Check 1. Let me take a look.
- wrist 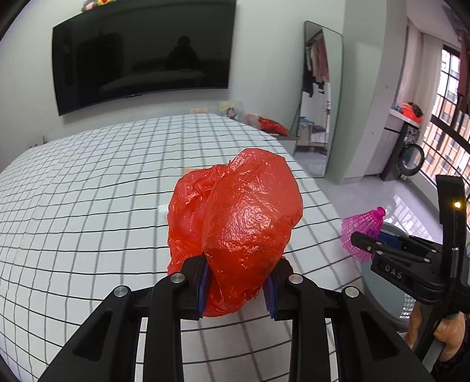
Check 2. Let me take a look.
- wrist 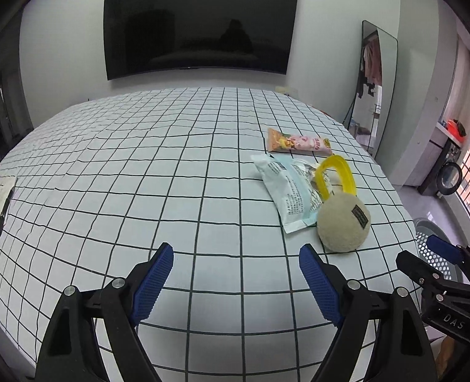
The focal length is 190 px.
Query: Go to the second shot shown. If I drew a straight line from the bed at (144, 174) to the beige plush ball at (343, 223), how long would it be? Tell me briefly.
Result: Roughly 26.4 cm in a straight line.
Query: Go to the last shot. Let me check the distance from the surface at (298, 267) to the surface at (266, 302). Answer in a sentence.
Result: It comes to 4.9 cm.
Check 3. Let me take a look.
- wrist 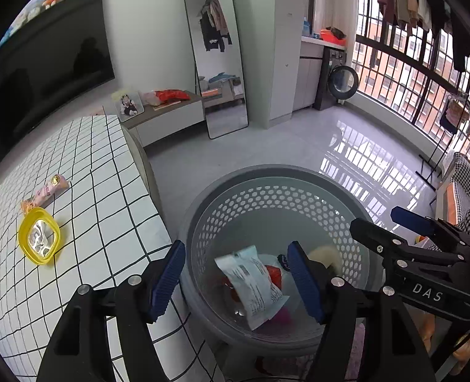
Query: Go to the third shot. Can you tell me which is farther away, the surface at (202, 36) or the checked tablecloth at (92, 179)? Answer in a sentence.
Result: It's the surface at (202, 36).
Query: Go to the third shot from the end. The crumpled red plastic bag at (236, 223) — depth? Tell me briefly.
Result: Close to 8.2 cm.
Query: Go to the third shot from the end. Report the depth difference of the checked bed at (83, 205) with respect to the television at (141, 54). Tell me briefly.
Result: Looks like -63.7 cm.
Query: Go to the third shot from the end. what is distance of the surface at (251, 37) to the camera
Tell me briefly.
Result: Estimated at 104.2 cm.
